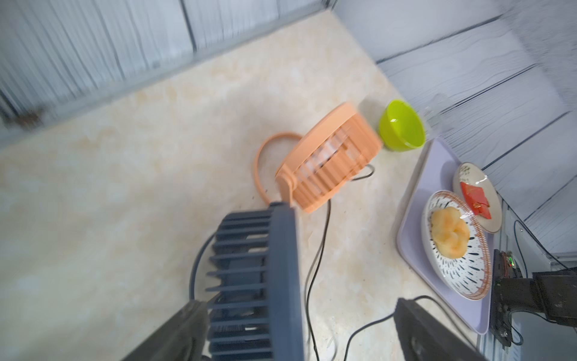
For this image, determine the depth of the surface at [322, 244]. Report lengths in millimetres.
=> Estimated at 309 mm.
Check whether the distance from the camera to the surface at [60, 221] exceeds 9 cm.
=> yes
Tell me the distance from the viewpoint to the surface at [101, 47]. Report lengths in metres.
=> Its depth is about 0.232 m.
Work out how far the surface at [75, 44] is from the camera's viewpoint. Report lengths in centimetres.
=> Close to 21.2 cm.
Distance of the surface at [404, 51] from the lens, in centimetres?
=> About 53.8 cm from the camera.
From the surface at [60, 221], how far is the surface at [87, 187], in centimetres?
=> 3.6 cm
